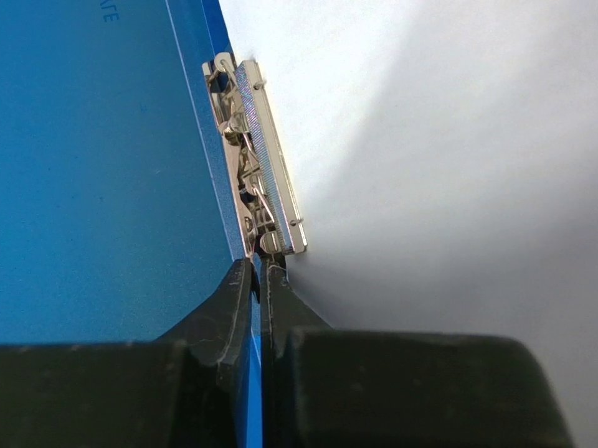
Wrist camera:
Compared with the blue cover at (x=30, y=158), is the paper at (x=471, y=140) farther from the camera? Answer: Nope
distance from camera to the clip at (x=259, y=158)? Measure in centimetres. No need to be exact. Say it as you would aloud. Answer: Fourteen centimetres
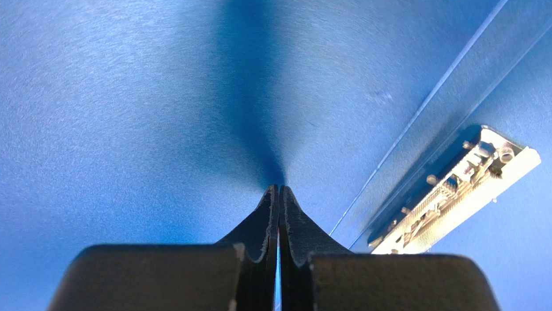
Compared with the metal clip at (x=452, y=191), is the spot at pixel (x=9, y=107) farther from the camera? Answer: Nope
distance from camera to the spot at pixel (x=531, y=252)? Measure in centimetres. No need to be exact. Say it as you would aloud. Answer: Twenty-one centimetres
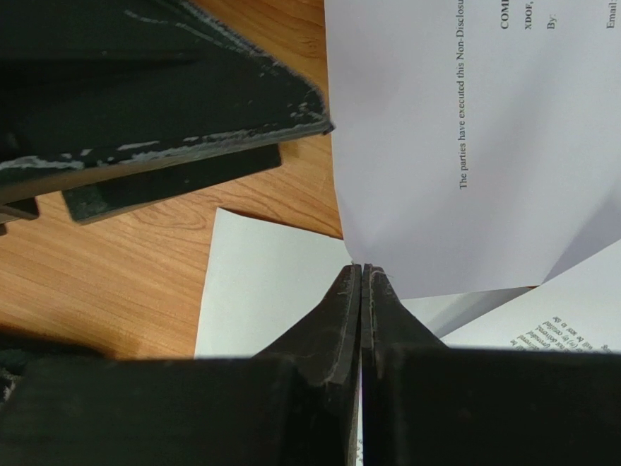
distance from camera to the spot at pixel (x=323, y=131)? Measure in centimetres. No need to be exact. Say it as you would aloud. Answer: Thirteen centimetres
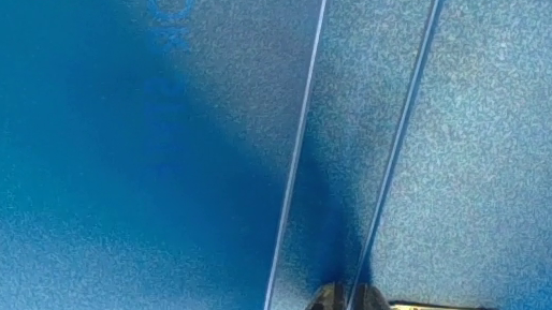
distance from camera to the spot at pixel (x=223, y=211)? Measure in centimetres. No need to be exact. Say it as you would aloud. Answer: Thirteen centimetres
